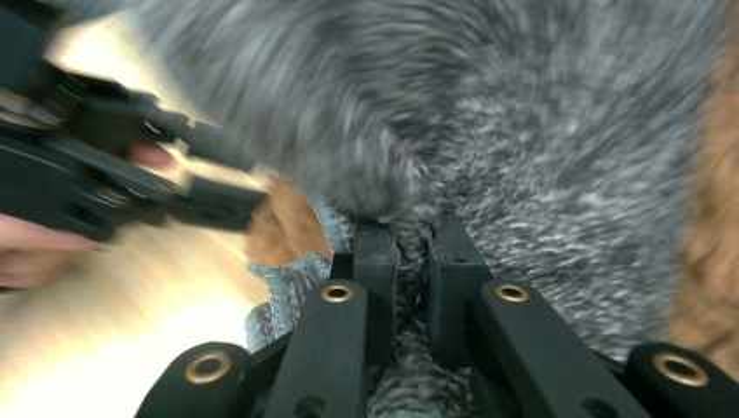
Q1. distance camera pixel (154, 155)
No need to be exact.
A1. Around 21 centimeters.

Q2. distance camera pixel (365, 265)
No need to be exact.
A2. Around 8 centimeters.

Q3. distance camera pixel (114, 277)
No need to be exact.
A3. Around 23 centimeters.

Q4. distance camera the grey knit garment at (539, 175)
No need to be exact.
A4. Around 14 centimeters.

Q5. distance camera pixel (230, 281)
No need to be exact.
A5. Around 23 centimeters.

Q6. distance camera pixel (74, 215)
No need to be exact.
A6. Around 15 centimeters.

